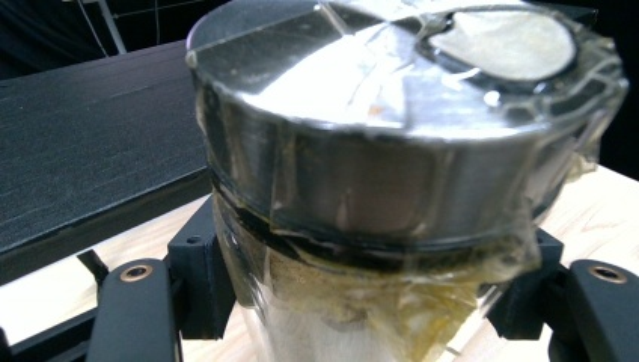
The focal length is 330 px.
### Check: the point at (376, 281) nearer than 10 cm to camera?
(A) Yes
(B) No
A

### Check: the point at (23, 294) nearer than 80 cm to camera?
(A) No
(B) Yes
B

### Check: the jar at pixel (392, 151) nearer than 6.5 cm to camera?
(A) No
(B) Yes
B

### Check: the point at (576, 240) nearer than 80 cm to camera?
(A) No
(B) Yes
B

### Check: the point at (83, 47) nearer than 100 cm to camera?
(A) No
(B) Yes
A

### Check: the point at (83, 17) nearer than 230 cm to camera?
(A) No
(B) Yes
B

